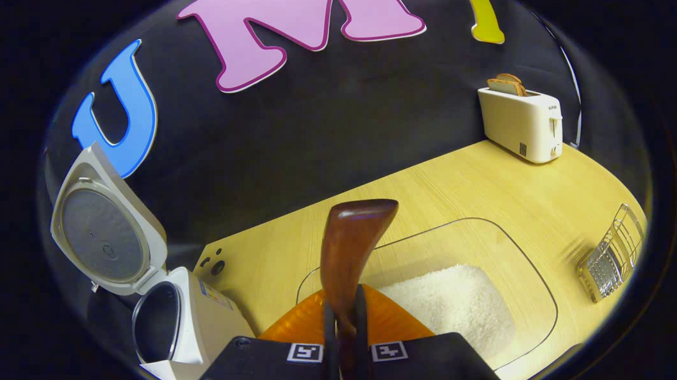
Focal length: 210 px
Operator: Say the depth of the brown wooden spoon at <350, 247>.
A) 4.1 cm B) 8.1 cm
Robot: B)
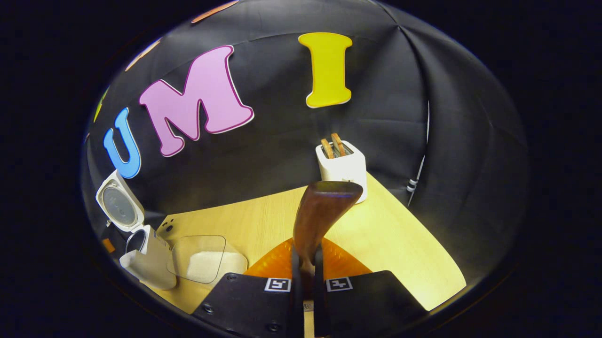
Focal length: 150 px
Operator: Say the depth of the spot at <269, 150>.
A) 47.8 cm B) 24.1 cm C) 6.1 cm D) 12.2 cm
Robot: A)
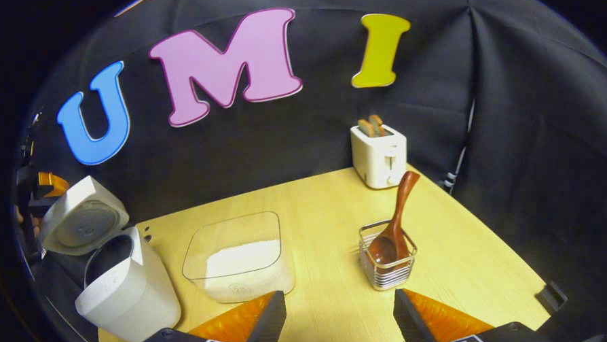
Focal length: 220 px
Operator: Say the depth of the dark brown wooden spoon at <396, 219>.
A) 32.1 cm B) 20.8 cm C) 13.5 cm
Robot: A)
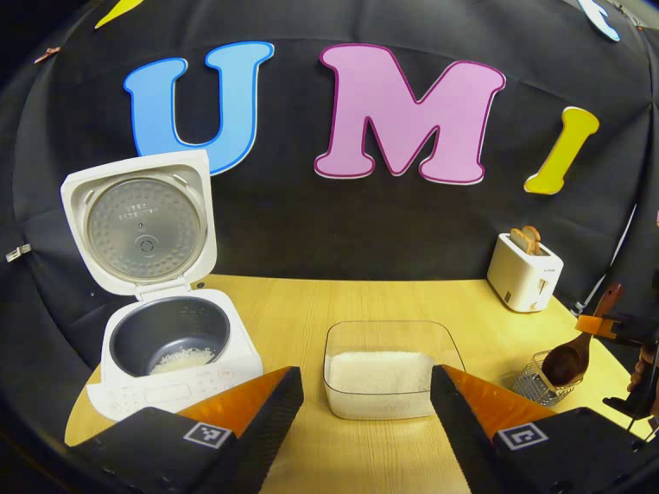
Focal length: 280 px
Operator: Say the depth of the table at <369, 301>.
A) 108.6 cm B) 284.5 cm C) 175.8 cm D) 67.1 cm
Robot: D)
